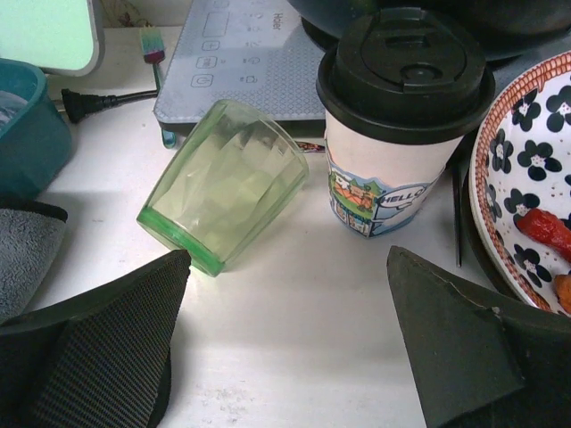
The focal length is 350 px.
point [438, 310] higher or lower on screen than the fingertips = Lower.
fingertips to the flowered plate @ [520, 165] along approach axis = 86 mm.
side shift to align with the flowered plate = Right: 154 mm.
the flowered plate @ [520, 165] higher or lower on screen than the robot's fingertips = Higher.
